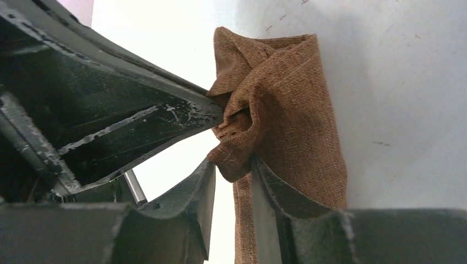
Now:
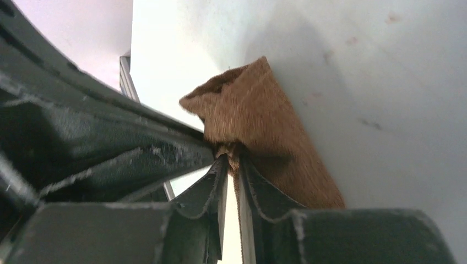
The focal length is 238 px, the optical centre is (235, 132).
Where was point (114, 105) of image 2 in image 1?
moved
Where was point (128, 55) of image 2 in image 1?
hidden
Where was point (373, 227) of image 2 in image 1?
on the gripper
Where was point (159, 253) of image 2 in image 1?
on the gripper
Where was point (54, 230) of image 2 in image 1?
on the gripper
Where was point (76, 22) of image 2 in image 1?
hidden
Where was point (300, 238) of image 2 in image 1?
on the gripper
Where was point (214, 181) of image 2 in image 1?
on the gripper
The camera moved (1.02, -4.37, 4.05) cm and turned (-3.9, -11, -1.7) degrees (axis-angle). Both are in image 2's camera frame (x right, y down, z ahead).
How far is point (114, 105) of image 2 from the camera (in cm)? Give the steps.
Match in image 1: it moved, so can't triangulate
Depth ~ 11.1 cm
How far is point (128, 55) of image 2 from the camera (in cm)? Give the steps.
Match in image 1: hidden, so can't triangulate
Depth ~ 51.0 cm
